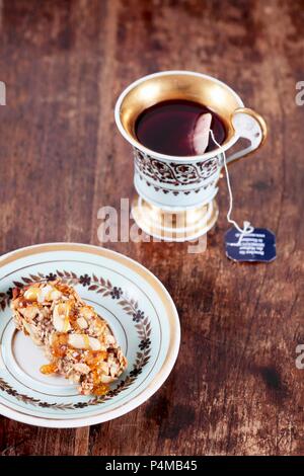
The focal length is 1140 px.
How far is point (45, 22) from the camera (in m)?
0.85
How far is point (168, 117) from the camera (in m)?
0.72
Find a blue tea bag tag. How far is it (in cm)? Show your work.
Location: (250, 245)
Edges: (225, 243), (275, 246)
Size in pixels = √((275 − 225)² + (246 − 243)²) = 50 px
Actual size ≈ 3.2 cm
Distance = focal length × actual size ÷ size in pixels = 1140 × 3.2 ÷ 50 = 73.0 cm
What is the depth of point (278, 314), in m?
0.69
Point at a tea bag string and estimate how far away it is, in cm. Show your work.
Location: (229, 219)
Edges: (210, 129), (240, 242)
Size in pixels = √((240 − 210)² + (242 − 129)²) = 117 px
Actual size ≈ 7.6 cm
Distance = focal length × actual size ÷ size in pixels = 1140 × 7.6 ÷ 117 = 74.1 cm
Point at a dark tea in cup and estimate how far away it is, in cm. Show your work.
Location: (179, 128)
Edges: (135, 126), (225, 130)
Size in pixels = √((225 − 135)² + (130 − 126)²) = 90 px
Actual size ≈ 5.6 cm
Distance = focal length × actual size ÷ size in pixels = 1140 × 5.6 ÷ 90 = 70.9 cm
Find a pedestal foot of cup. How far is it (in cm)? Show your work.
Location: (174, 221)
Edges: (133, 217), (215, 222)
Size in pixels = √((215 − 133)² + (222 − 217)²) = 82 px
Actual size ≈ 5.3 cm
Distance = focal length × actual size ÷ size in pixels = 1140 × 5.3 ÷ 82 = 73.7 cm
